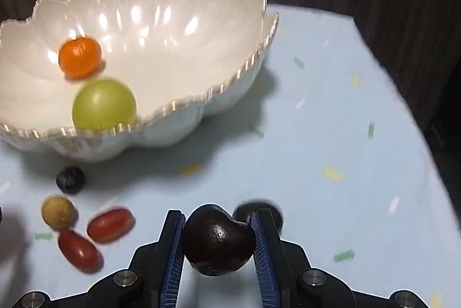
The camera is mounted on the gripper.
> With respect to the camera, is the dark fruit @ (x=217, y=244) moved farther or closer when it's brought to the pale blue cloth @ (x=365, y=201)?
farther
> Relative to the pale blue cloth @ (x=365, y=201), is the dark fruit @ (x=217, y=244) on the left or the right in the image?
left
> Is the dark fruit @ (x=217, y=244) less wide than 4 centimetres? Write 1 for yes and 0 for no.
1
